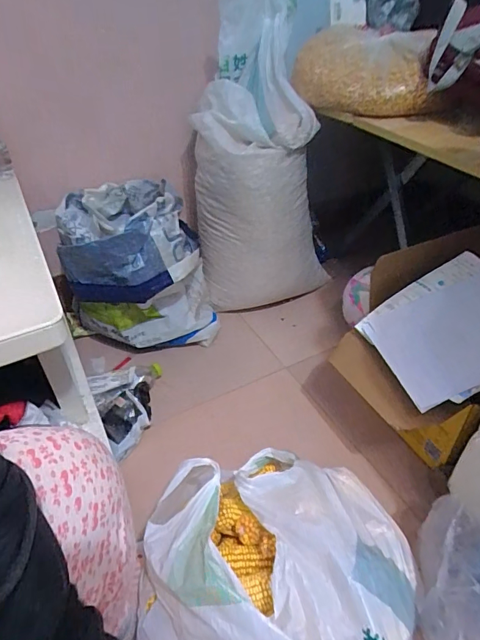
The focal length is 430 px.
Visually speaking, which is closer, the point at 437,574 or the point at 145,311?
the point at 437,574

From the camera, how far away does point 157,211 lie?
89.4 centimetres

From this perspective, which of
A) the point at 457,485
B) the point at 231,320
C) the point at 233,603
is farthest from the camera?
the point at 231,320

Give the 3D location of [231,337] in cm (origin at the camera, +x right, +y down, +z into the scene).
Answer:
(-2.2, 4.7, 116.0)

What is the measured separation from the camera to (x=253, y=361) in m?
1.090

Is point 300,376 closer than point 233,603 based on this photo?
No

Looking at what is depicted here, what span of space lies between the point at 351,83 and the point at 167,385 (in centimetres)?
78.1

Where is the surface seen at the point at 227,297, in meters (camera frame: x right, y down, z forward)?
(-0.035, -0.062, 1.182)

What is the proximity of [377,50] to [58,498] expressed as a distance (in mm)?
994

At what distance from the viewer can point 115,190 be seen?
41.65 inches

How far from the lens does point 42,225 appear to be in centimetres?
114.4

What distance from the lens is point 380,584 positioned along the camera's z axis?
531 mm

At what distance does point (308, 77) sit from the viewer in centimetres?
94.0

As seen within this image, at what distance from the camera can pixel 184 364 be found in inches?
43.01

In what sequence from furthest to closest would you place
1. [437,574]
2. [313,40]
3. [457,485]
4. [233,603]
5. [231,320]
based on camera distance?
[231,320] > [313,40] > [457,485] > [437,574] > [233,603]

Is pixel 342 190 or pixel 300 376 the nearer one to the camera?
pixel 300 376

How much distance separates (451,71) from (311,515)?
80.5 centimetres

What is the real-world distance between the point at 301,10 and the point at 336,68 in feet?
0.433

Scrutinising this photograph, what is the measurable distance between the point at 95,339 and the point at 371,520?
841 millimetres

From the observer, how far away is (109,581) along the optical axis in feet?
1.141

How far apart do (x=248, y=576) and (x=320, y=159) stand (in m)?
0.976

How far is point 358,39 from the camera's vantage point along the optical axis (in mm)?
900

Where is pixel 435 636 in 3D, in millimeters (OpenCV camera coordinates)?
(259, 419, 566)
